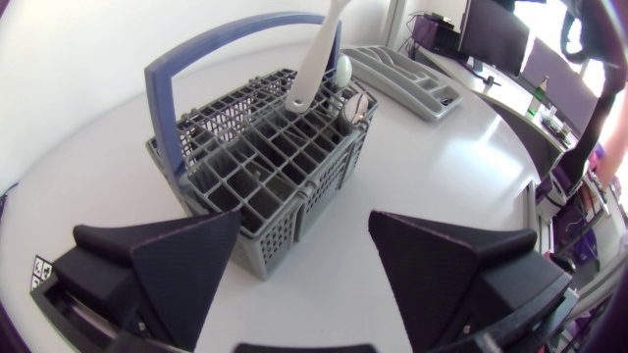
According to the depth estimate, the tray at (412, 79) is 57 centimeters from the camera.
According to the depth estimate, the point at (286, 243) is 21 centimeters from the camera.
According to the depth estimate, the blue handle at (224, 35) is 11 centimeters from the camera.
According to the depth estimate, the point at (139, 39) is 38 centimeters from the camera.
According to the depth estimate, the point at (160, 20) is 39 centimeters from the camera.
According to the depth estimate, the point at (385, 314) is 19 centimeters from the camera.
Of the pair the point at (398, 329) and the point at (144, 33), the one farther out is the point at (144, 33).
